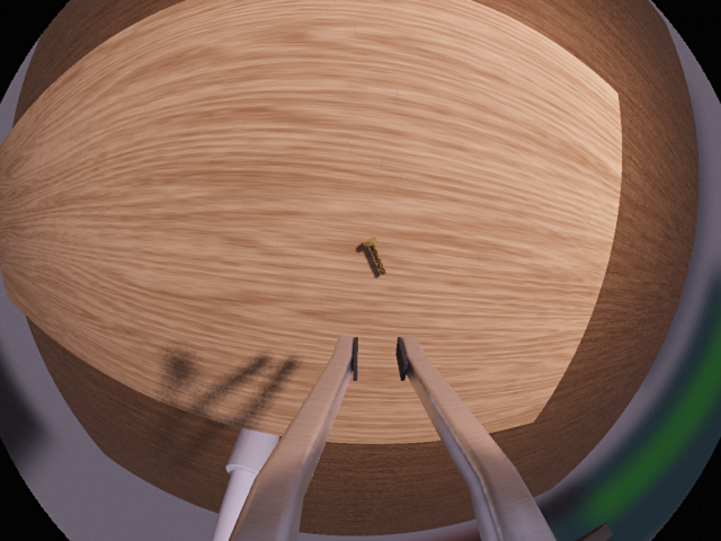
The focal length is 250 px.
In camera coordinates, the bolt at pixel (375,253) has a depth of 217 mm.
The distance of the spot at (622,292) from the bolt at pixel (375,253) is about 2086 mm.
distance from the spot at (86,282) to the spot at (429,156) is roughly 520 mm
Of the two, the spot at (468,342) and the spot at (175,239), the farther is the spot at (468,342).
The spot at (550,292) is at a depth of 248 mm.
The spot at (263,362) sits 259 mm from the camera.
